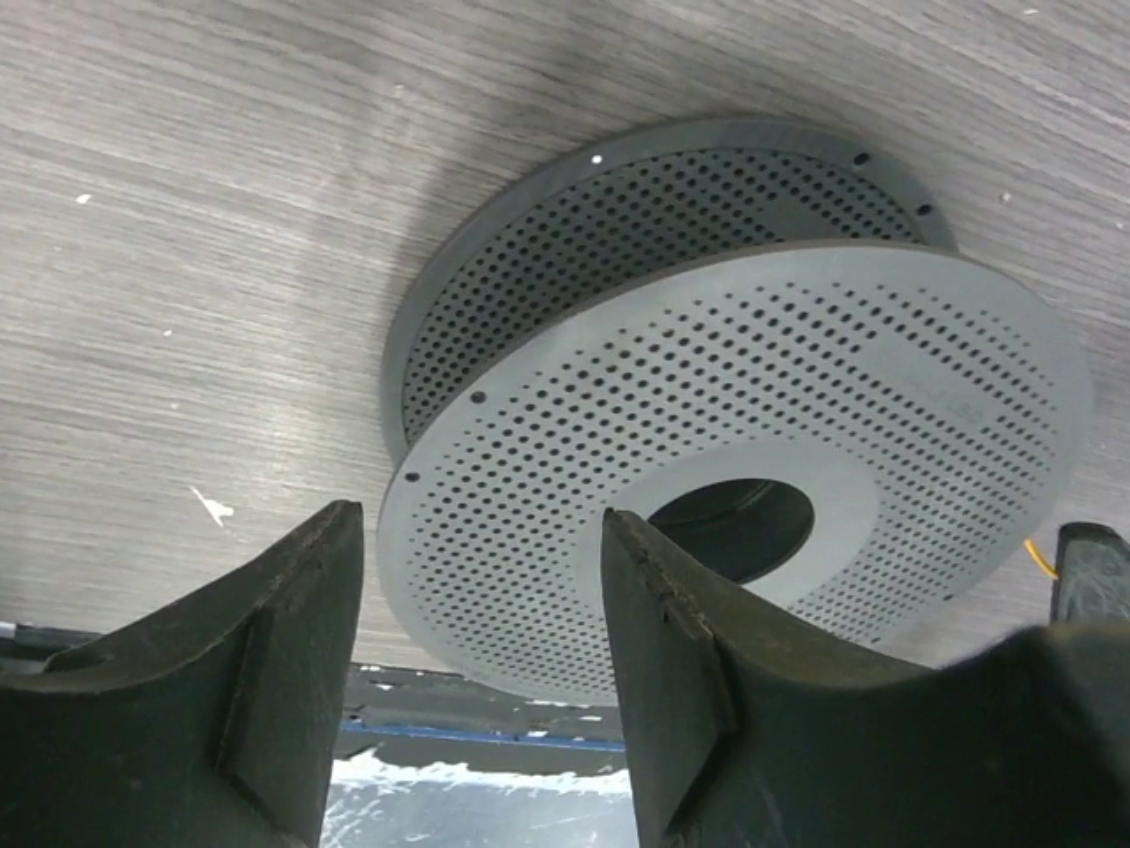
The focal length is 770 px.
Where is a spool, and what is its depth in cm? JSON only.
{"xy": [708, 348], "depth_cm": 16.7}
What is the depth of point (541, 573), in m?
0.219
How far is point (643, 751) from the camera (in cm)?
10.7
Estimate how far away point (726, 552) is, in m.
0.241
